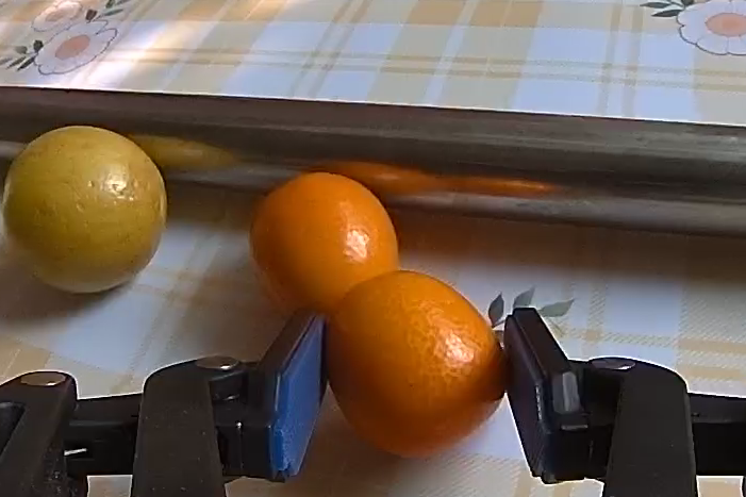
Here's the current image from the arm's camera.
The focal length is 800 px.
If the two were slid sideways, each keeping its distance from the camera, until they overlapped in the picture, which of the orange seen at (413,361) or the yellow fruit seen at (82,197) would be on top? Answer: the orange
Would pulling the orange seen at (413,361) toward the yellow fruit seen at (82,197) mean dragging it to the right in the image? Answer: no
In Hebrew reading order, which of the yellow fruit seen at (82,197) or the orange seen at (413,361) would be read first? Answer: the orange
